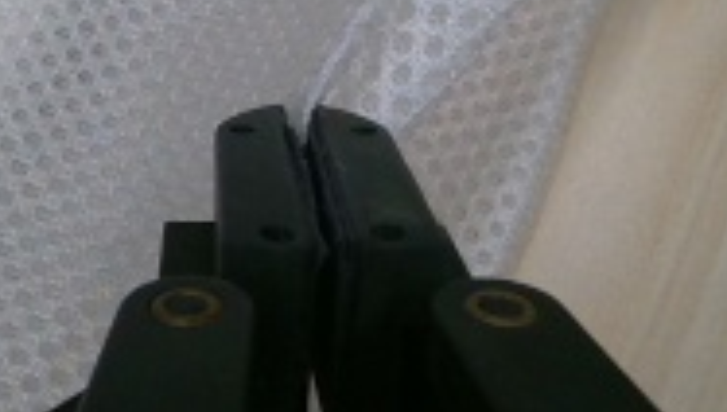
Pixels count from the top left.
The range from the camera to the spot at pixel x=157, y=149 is 0.126 meters.
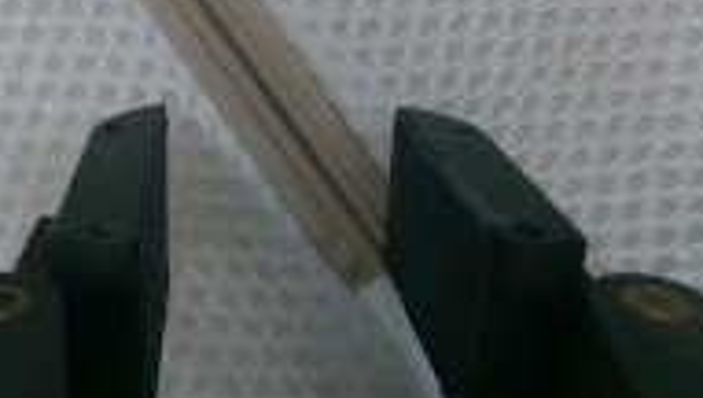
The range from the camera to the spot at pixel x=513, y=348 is 0.076 meters.
